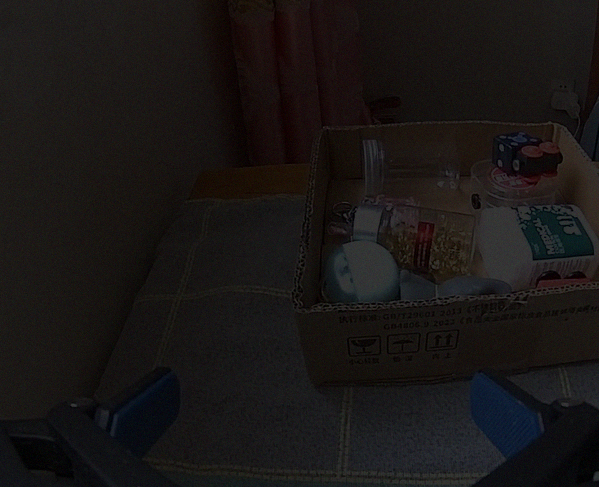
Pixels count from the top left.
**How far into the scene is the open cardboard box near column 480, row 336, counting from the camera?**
roughly 10.6 inches

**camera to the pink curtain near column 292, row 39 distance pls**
roughly 25.2 inches

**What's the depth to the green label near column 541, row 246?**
roughly 12.0 inches

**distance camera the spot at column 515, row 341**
roughly 10.7 inches

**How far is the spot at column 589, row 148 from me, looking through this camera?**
roughly 44.3 inches

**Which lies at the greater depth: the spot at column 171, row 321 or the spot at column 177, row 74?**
the spot at column 177, row 74

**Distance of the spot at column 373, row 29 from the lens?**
roughly 46.9 inches

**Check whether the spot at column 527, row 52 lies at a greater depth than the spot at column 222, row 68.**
yes

